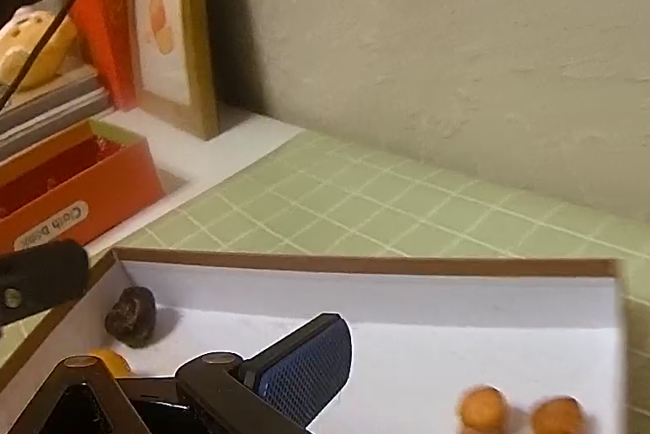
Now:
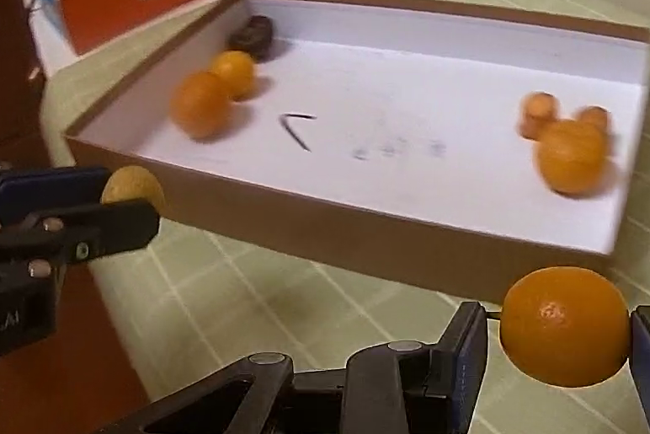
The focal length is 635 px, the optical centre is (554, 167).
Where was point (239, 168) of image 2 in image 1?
out of view
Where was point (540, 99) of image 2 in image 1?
[483, 399]
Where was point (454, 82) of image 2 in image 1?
[373, 363]
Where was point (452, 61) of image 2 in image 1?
[369, 330]
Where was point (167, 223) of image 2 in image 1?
out of view
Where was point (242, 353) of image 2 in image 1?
out of view
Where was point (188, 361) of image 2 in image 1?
out of view
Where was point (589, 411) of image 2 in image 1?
out of view
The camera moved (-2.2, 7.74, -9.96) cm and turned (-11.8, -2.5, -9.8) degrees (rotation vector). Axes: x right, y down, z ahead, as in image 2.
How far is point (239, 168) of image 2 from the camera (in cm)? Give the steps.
In image 1: out of view, so can't triangulate
Estimated depth ≈ 34.4 cm
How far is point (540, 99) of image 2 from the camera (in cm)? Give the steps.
In image 1: (483, 399)
Lens distortion: too large to triangulate
Estimated depth ≈ 37.0 cm
